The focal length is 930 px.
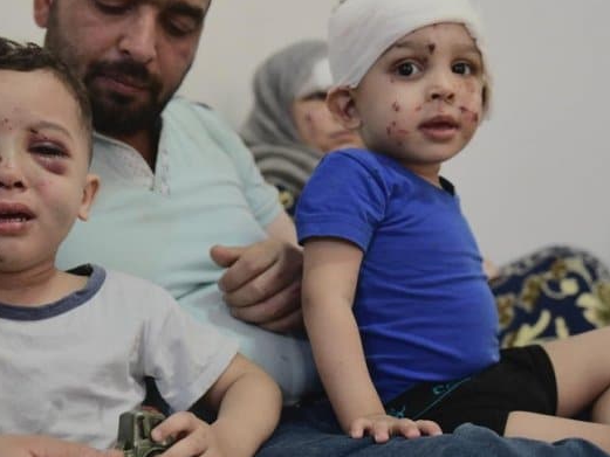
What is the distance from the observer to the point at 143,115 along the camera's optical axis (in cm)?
139

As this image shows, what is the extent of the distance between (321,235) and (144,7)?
46cm

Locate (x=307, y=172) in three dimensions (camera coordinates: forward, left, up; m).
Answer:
(2.08, 0.00, 0.13)

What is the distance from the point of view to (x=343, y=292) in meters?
1.18

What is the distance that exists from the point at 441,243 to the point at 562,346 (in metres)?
0.23

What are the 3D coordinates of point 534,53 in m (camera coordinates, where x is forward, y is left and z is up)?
(2.59, -0.62, 0.48)

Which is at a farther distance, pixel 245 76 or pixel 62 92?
pixel 245 76

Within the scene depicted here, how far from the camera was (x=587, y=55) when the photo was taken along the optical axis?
102 inches

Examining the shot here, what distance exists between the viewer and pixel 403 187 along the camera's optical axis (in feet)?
4.08

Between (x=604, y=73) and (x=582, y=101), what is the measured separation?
0.10 metres

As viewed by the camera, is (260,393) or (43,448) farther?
(260,393)

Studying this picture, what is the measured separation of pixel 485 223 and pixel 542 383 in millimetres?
1354

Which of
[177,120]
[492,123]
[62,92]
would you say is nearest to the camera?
[62,92]

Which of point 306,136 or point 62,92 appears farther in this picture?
point 306,136

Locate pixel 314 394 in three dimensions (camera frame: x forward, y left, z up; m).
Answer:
(1.31, -0.01, -0.23)

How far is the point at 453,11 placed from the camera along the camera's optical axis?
4.09 ft

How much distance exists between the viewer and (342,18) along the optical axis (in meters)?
1.30

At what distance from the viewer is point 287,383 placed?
126 cm

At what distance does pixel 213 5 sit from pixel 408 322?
3.76 ft

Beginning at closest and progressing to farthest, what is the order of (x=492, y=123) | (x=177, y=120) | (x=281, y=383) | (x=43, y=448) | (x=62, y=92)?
(x=43, y=448)
(x=62, y=92)
(x=281, y=383)
(x=177, y=120)
(x=492, y=123)

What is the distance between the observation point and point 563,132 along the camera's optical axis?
2603 mm

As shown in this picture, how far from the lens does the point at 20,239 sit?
0.93 meters

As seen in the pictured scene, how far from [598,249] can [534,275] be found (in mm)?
437
